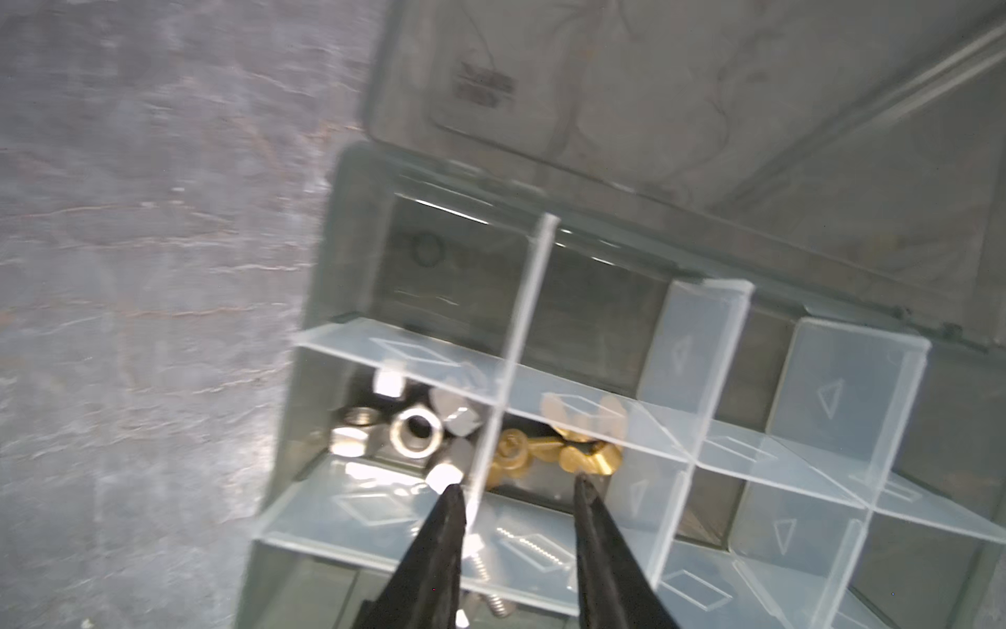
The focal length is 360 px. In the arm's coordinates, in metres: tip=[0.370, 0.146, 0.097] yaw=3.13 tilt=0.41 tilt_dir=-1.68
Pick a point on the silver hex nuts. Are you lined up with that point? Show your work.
Silver hex nuts: at (414, 430)
Where the gripper would land: (512, 402)
Gap right in the picture ≈ -0.049 m
Gap up in the picture ≈ -0.012 m
Picture right, in the arm's axes = (cos(yaw), sin(yaw)) = (cos(3.13), sin(3.13)) = (-1.000, 0.012)
Picture up, in the arm's axes = (-sin(yaw), cos(yaw)) = (-0.012, -1.000)
Move = gap right × picture right + gap up × picture up = -0.049 × (-1.000, 0.012) + (-0.012) × (-0.012, -1.000) = (0.049, 0.011) m
Target = tip + move = (0.370, 0.146) + (0.049, 0.011) = (0.419, 0.157) m
Distance to move = √(0.049² + 0.011²) = 0.050 m
Lined up (within 0.02 m)? 0.050 ≥ 0.02, so no
